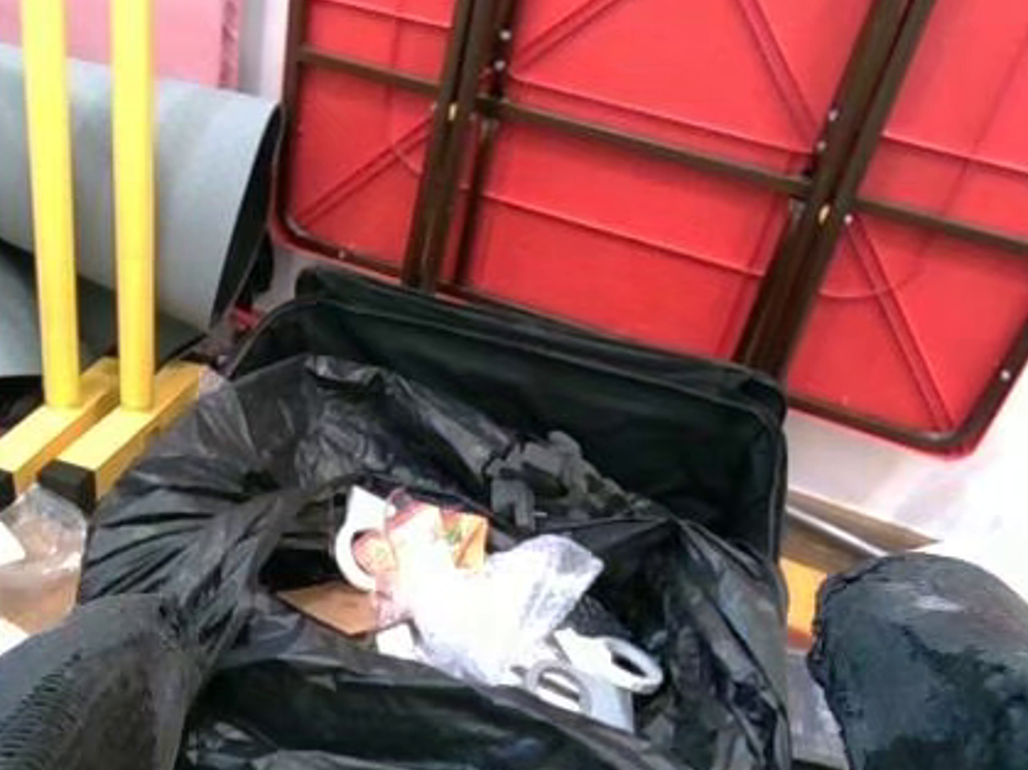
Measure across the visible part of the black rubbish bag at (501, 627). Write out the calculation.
True size ≈ 50.0 cm
Edges: (91, 526), (784, 697)
Size in the image = √((784 - 91)² + (697 - 526)²) = 714 px
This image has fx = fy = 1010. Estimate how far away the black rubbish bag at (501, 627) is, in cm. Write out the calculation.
Depth = focal length × true size / size in the image = 1010 × 50.0 / 714 = 70.7 cm
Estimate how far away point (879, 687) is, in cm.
8.5
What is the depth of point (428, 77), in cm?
111.4
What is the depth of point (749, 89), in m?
0.993
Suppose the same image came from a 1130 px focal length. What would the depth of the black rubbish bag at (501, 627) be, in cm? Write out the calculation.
Depth = focal length × true size / size in the image = 1130 × 50.0 / 714 = 79.1 cm
